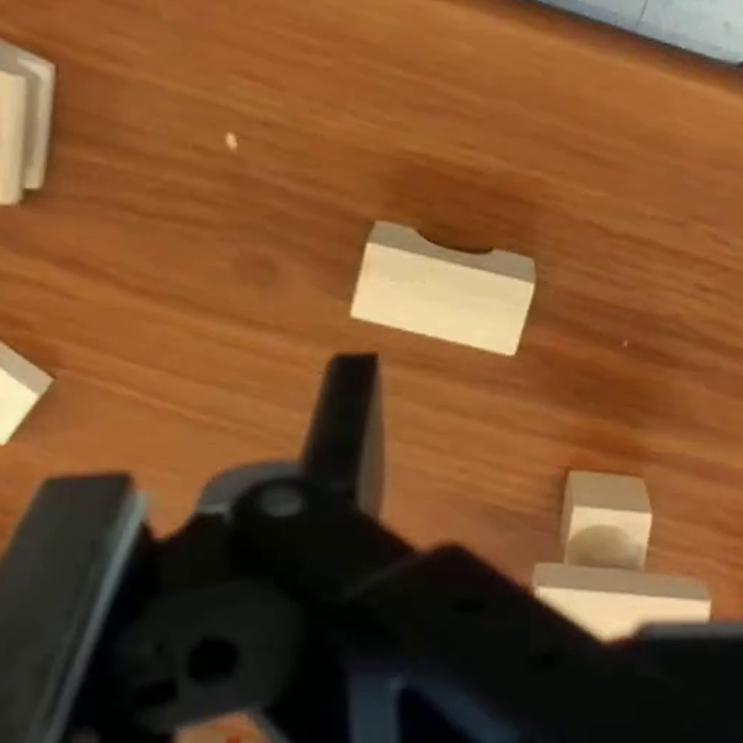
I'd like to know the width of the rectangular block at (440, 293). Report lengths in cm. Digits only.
3.3
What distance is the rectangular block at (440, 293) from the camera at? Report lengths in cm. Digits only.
38.4
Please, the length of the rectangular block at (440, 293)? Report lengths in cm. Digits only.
6.2
